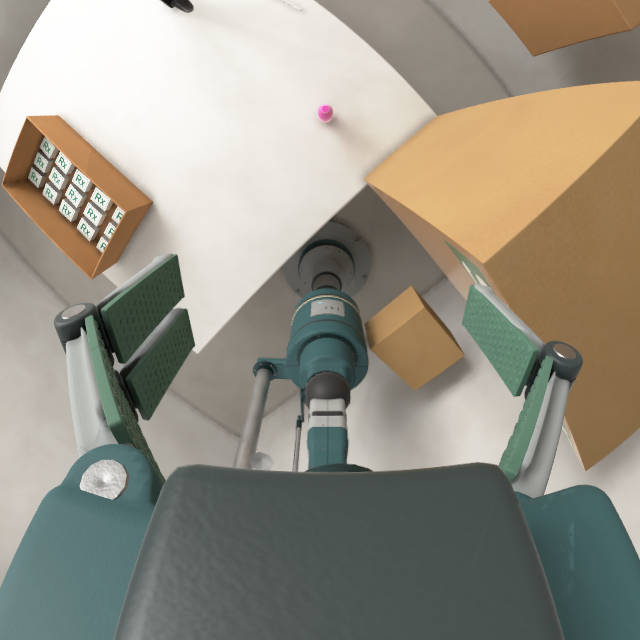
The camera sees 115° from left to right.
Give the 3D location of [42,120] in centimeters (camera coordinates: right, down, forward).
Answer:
(-115.7, -83.1, 77.3)

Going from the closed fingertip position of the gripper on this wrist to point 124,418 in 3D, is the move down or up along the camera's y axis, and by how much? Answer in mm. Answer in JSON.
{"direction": "down", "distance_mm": 32}

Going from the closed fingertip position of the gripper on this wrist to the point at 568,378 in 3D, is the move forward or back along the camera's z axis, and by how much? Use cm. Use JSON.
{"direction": "back", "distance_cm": 7.6}

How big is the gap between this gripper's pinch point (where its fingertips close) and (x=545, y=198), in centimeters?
23.8

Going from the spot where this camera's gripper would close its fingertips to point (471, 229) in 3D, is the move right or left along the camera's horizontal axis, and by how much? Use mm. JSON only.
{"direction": "right", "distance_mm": 157}

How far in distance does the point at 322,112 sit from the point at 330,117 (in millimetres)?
61

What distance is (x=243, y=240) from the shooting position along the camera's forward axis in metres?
1.214

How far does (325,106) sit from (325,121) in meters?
0.149

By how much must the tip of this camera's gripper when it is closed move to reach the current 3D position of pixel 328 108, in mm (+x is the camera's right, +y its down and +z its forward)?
(22, -620, 629)

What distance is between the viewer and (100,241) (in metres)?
1.153

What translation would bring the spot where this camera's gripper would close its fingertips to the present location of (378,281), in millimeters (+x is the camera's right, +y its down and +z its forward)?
(386, -246, 1908)

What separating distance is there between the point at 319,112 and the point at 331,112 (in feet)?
0.122

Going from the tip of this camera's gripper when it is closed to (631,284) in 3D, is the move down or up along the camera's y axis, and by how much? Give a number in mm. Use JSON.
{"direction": "up", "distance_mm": 33}

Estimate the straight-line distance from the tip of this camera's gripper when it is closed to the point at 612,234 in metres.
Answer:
0.322

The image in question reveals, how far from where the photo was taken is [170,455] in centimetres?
219.5

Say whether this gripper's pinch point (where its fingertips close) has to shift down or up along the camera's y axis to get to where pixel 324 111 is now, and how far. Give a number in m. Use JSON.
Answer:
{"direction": "up", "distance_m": 0.612}

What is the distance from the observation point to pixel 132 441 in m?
0.060

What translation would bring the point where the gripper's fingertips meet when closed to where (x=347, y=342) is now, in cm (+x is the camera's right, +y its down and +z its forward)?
(8.7, 8.4, 86.4)

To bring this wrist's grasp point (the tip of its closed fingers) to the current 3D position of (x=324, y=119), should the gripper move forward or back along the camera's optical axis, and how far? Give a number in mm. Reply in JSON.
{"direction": "forward", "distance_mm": 716}

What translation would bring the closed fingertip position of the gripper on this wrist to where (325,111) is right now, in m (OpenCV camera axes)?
(0.013, -0.612, 0.634)
